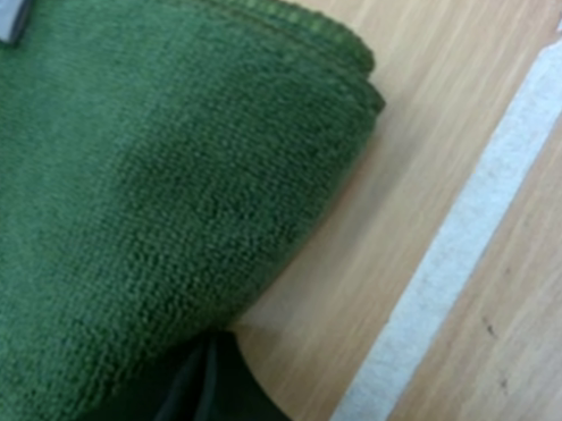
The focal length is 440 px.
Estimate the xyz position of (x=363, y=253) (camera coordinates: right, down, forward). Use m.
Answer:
(0.022, 0.012, 0.119)

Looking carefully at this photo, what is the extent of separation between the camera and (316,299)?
120mm

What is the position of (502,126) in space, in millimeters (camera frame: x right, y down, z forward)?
(58, -22, 119)

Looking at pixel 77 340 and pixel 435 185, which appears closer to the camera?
pixel 77 340

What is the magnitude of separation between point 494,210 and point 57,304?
110 mm

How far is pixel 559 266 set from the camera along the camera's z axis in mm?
109

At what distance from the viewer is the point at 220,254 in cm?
10.0

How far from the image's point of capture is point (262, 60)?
0.326ft

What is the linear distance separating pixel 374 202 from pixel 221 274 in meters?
0.048

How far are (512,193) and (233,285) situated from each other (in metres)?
0.075

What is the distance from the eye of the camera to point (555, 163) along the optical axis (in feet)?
0.374

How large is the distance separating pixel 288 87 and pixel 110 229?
0.051m

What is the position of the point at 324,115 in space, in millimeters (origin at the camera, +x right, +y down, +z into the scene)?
(10, -21, 101)

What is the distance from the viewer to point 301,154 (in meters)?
0.101

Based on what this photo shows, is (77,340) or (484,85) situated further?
(484,85)

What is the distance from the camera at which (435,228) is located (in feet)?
0.383

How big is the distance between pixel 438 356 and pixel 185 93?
0.089m

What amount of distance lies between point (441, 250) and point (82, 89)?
0.101m

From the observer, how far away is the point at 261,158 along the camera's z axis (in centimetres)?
10.0

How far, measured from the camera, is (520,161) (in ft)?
0.380

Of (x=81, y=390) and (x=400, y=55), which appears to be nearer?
(x=81, y=390)
